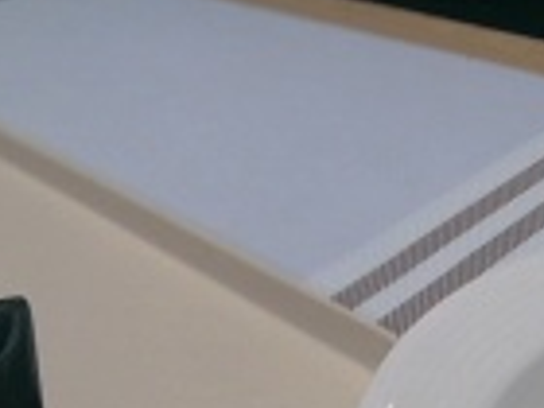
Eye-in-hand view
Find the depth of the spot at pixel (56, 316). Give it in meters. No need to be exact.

0.31 meters.

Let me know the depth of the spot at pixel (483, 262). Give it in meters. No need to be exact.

0.32 meters.

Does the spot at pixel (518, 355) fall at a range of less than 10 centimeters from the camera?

No.

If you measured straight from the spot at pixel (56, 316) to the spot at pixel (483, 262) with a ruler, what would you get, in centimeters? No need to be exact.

16 centimeters.

